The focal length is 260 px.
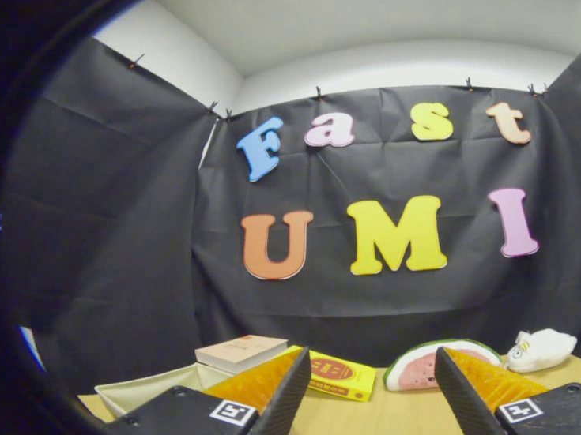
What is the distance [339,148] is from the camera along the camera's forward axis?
108.3cm

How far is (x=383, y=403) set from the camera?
40.6 centimetres

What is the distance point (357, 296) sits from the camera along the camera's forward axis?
2.809 feet

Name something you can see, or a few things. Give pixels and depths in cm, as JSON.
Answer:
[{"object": "yellow packet", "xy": [338, 375], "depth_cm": 51.0}, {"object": "book", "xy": [240, 351], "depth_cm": 62.9}, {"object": "watermelon-slice toy", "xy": [416, 367], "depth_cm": 45.1}, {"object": "white plush toy", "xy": [540, 350], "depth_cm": 29.9}]

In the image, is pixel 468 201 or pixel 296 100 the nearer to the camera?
pixel 468 201

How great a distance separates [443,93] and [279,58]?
1402 millimetres

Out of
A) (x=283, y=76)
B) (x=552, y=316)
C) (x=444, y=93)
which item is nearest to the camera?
(x=552, y=316)

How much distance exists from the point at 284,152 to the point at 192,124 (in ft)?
1.999

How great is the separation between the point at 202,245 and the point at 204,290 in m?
0.240

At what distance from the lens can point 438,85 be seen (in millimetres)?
968

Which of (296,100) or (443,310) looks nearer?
(443,310)

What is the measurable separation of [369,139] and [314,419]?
115.3 centimetres

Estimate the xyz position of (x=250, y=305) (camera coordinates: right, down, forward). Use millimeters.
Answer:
(-191, 412, 1023)

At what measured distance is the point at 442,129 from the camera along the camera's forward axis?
2.961ft

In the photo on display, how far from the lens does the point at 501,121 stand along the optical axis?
0.778 m

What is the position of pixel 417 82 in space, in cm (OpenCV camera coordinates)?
(58.7, -85.7, 105.4)

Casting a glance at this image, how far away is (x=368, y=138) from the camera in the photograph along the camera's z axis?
3.419 feet

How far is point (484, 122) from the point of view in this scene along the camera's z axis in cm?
82.6
